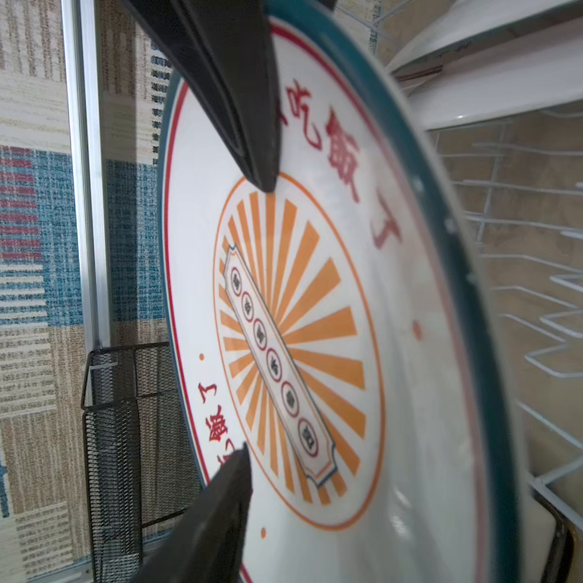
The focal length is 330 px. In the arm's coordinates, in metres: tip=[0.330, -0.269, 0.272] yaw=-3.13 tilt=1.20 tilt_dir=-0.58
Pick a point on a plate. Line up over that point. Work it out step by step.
Plate: at (334, 345)
Spot straight below the gripper: (342, 467)
Gap right in the image: about 0.004 m
Gap up in the image: about 0.034 m
Image right, in the arm's axes = (cos(yaw), sin(yaw)) = (cos(-3.13), sin(-3.13)) = (-1.000, -0.012)
Image up, in the arm's axes = (-sin(yaw), cos(yaw)) = (0.012, -1.000)
Move = gap right * image right + gap up * image up = 0.004 * (-1.000, -0.012) + 0.034 * (0.012, -1.000) = (-0.004, -0.034) m
New position = tip + move = (0.330, -0.269) + (-0.004, -0.034) = (0.326, -0.303) m
Distance to move = sqrt((-0.004)^2 + (-0.034)^2) = 0.034 m
Lined up before the move (within 0.02 m)? 0.034 >= 0.02, so no
